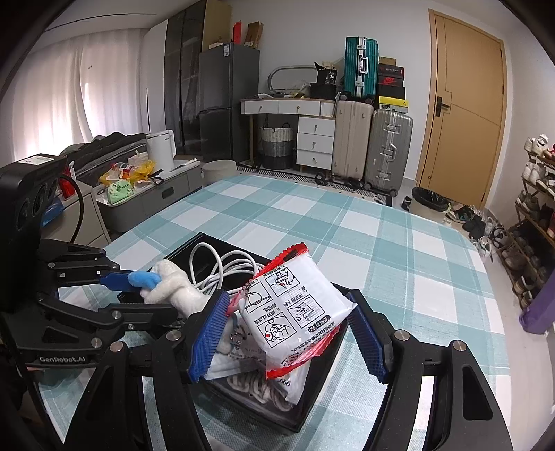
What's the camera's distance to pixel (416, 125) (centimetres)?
163.6
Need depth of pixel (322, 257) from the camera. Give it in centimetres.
31.6
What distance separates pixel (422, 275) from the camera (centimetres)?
28.5
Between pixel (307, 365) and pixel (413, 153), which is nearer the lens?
pixel (307, 365)
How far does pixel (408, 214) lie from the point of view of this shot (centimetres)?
45.8
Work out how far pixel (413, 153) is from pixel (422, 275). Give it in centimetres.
211.6
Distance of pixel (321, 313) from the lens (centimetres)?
9.6
